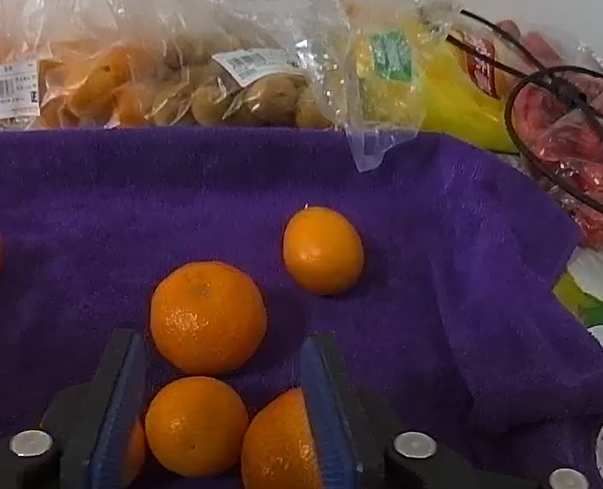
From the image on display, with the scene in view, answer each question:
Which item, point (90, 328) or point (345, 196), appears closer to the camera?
point (90, 328)

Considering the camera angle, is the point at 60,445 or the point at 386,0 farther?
the point at 386,0

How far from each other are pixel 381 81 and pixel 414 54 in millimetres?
34

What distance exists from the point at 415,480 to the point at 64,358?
15.6 centimetres

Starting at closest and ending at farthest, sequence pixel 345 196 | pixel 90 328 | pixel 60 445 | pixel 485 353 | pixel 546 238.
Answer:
pixel 60 445 < pixel 485 353 < pixel 90 328 < pixel 546 238 < pixel 345 196

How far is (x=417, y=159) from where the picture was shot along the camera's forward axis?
0.817 ft

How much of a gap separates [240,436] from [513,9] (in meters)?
0.39

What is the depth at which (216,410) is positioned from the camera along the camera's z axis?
149 millimetres

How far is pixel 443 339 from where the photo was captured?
202 millimetres

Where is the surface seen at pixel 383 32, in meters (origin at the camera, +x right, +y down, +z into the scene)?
(0.051, -0.123, 0.291)

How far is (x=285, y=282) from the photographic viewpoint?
8.81 inches

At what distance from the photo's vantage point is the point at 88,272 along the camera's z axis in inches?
8.65

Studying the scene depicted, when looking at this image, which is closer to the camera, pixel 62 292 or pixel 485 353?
pixel 485 353

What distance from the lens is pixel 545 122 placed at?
274 millimetres

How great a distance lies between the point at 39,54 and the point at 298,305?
0.22 meters

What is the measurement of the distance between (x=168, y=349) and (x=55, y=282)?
7.6 cm

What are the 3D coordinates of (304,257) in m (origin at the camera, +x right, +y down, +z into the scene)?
(0.001, 0.005, 0.206)

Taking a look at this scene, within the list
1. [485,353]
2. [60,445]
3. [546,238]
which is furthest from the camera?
[546,238]

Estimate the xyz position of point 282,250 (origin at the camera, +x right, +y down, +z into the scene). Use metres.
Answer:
(-0.008, 0.003, 0.237)

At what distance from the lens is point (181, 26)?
0.928ft

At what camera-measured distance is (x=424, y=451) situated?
8.0 centimetres

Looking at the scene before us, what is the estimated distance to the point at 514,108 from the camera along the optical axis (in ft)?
0.92

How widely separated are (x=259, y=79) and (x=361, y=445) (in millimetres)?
245
